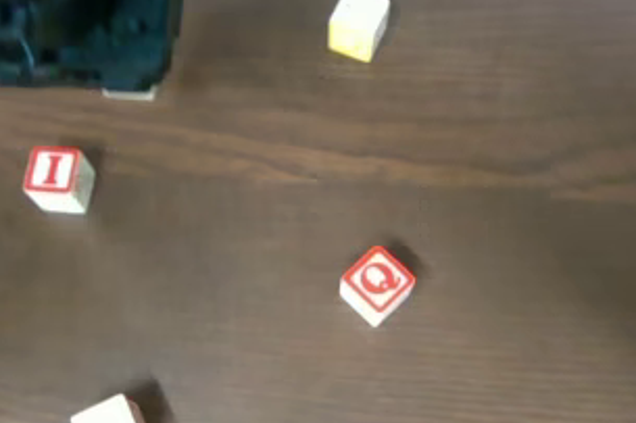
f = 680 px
<question>How far should the jaws open to grab the block at 378,280? (in cm) Just the number.</question>
<answer>3.5</answer>
